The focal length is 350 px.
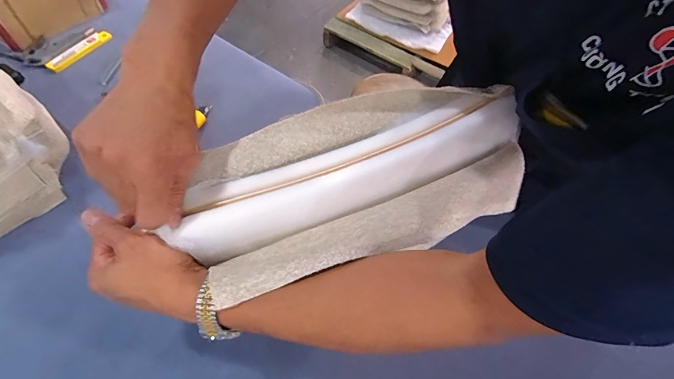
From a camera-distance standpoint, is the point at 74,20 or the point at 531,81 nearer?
the point at 531,81

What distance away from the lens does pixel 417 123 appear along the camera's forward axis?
1.203 ft

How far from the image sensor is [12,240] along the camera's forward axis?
47.1cm

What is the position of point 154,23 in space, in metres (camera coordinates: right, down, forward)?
(-0.145, -0.132, 0.276)

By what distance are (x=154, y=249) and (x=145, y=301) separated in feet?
0.137

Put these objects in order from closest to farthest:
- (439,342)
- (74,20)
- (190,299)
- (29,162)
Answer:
(439,342) < (190,299) < (29,162) < (74,20)

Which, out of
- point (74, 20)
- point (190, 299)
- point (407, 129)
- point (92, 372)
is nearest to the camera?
point (190, 299)

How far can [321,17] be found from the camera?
2.136 m

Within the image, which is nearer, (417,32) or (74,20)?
(74,20)

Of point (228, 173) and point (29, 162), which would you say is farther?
point (29, 162)

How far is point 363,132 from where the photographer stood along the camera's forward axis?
36.9 centimetres

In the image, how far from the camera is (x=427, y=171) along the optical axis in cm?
36.1

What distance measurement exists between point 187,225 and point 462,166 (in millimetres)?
290

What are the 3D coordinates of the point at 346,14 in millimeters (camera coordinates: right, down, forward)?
(48, -933, 1849)

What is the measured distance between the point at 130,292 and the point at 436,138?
30.3 cm

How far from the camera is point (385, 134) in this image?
357 millimetres

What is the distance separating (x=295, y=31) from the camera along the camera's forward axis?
6.628ft

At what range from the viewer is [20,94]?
0.475 meters

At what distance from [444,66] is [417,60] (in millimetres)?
136

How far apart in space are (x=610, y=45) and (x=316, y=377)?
16.58 inches

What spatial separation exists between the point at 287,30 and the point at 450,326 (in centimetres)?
208.7

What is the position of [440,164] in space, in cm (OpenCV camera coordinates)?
(10.9, -2.7, 36.4)

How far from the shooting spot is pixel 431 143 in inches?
13.33
